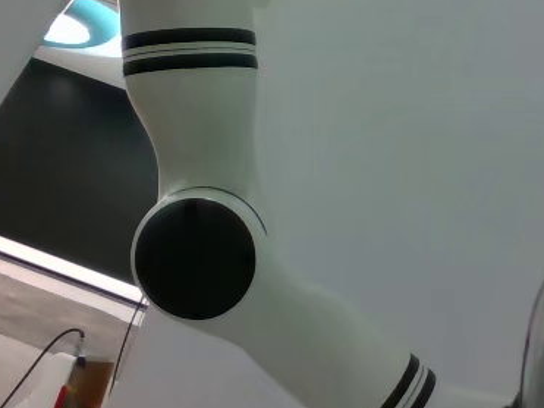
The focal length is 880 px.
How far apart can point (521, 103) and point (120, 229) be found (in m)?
3.408

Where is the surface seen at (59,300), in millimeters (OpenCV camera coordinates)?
(-1004, 452, 4387)

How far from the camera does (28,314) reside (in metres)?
4.097

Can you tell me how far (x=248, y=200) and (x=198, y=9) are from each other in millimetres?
97

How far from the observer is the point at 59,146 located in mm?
4103

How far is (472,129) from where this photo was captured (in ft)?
2.514

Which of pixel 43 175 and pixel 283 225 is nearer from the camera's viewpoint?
pixel 283 225

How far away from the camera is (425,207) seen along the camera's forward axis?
0.767 metres

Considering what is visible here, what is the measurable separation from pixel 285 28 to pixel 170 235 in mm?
425

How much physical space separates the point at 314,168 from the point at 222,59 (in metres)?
0.373

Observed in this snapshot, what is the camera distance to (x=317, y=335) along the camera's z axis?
0.448 m

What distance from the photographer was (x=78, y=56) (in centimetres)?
375.6

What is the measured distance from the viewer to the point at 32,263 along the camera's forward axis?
4253 millimetres

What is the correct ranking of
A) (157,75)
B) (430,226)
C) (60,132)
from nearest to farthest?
(157,75), (430,226), (60,132)

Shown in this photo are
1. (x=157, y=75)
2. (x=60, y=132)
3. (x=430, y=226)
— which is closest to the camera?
(x=157, y=75)

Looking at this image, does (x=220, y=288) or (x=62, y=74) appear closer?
(x=220, y=288)

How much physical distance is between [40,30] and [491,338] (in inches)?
21.45

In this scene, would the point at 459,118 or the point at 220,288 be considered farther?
the point at 459,118

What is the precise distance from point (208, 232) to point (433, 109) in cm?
40.3

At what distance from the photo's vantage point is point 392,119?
0.780m

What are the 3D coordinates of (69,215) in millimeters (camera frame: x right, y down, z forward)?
(-899, 45, 4087)

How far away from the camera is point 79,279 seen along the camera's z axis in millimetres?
4113

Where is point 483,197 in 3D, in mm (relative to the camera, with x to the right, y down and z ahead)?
(183, -5, 758)
